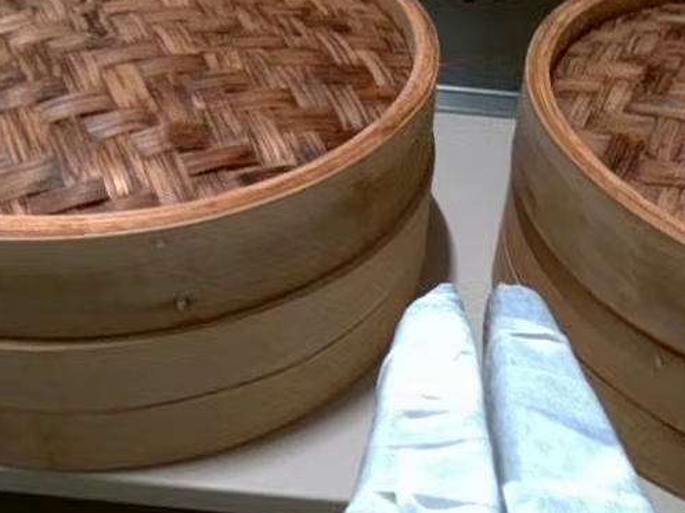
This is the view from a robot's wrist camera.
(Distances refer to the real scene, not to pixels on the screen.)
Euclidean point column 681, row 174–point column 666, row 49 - 8cm
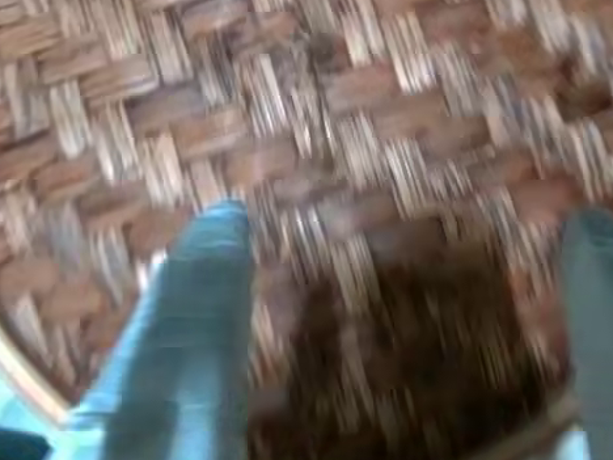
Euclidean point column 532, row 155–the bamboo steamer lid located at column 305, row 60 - 9cm
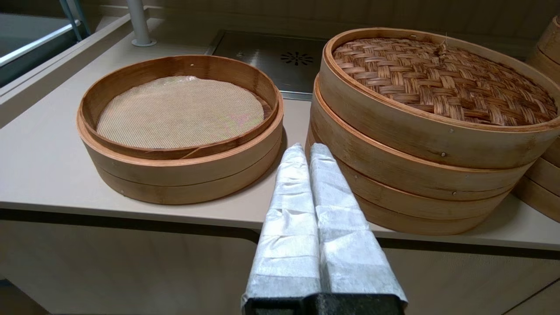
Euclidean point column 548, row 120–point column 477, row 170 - 9cm
